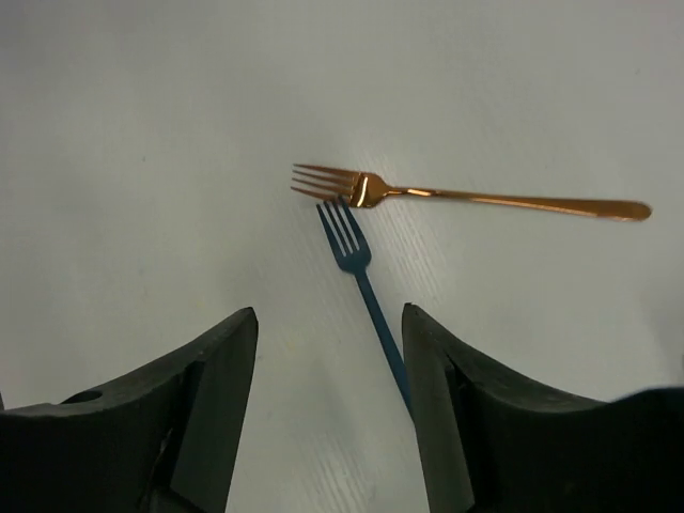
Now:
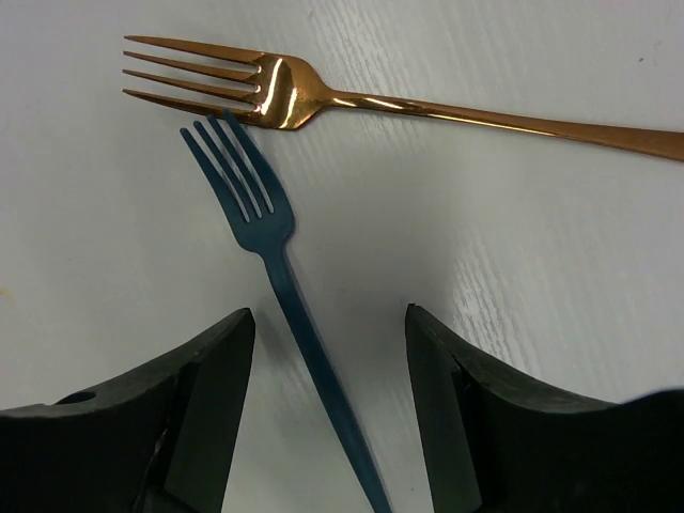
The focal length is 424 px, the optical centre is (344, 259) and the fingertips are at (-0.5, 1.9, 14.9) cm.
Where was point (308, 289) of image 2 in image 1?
[380, 294]
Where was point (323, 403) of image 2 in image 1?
[388, 362]
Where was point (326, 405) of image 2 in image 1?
[390, 363]
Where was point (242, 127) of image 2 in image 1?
[345, 206]
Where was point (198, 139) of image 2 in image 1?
[323, 210]
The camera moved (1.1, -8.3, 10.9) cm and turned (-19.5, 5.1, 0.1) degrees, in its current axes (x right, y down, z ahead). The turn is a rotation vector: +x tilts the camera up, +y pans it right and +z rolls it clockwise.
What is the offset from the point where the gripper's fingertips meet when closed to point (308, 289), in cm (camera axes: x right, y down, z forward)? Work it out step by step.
Match in image 1: (380, 294)
Lens distortion: small
With the camera's turn undone = (380, 294) rotated by (19.5, -5.1, -0.1) degrees = (342, 147)
Parallax in y = 147 − 289 = -142 px
Pixels from centre = 147 − 259 = -112 px
Depth = (focal length × move down − pixels from centre × move ahead) ÷ parallax = (424 × (-8.3) − (-112) × 10.9) ÷ (-142) = (-3519.2 − (-1220.8)) ÷ (-142) = -2298.4 ÷ (-142) = 16.2 cm
Right of the camera = (x − centre x) × depth ÷ focal length = (308 − 344) × 16.2 ÷ 424 = -1.4 cm
Down from the camera = (y − centre y) × depth ÷ focal length = (289 − 259) × 16.2 ÷ 424 = 1.1 cm
From the fingertips = (right, down, depth) − fingertips = (-1.4, 1.1, 16.2) − (-0.5, 1.9, 14.9) = (-0.9, -0.8, 1.3) cm
Between the fingers? maybe
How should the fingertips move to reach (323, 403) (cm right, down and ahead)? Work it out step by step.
Match in image 1: (388, 362)
Lens distortion: small
With the camera's turn undone = (388, 362) rotated by (19.5, -5.1, -0.1) degrees = (349, 215)
Parallax in y = 215 − 403 = -188 px
Pixels from centre = 215 − 259 = -44 px
Depth = (focal length × move down − pixels from centre × move ahead) ÷ parallax = (424 × (-8.3) − (-44) × 10.9) ÷ (-188) = (-3519.2 − (-479.6)) ÷ (-188) = -3039.6 ÷ (-188) = 16.2 cm
Right of the camera = (x − centre x) × depth ÷ focal length = (323 − 344) × 16.2 ÷ 424 = -0.8 cm
Down from the camera = (y − centre y) × depth ÷ focal length = (403 − 259) × 16.2 ÷ 424 = 5.5 cm
From the fingertips = (right, down, depth) − fingertips = (-0.8, 5.5, 16.2) − (-0.5, 1.9, 14.9) = (-0.3, 3.6, 1.3) cm
Between the fingers? no
